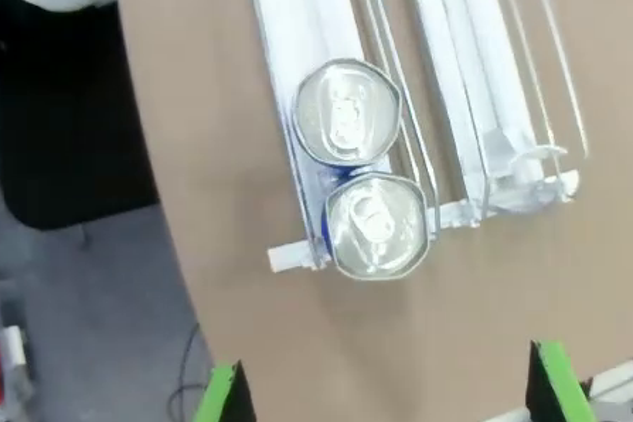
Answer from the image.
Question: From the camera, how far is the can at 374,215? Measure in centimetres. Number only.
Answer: 23.3

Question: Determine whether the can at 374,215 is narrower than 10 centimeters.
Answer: Yep

